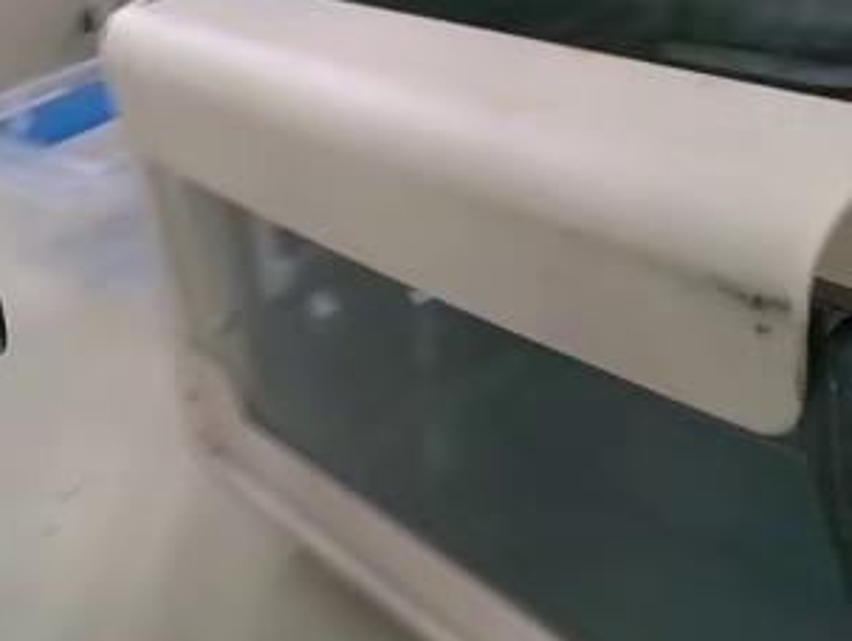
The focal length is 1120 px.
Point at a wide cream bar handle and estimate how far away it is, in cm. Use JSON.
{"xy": [641, 216], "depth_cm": 10.1}
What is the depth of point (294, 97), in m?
0.149
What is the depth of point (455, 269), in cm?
13.0
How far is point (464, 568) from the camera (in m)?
0.245
